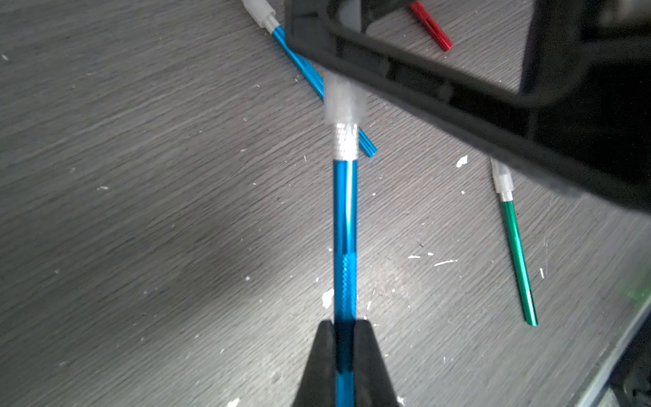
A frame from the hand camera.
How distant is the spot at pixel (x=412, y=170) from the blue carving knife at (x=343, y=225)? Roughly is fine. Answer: My estimate is 13 cm.
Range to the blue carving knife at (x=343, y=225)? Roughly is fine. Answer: 8 cm, roughly.
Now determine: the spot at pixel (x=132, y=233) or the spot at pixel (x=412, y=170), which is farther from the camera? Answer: The spot at pixel (x=412, y=170), I'd say.
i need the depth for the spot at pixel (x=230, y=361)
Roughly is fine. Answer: Estimated at 15 cm.
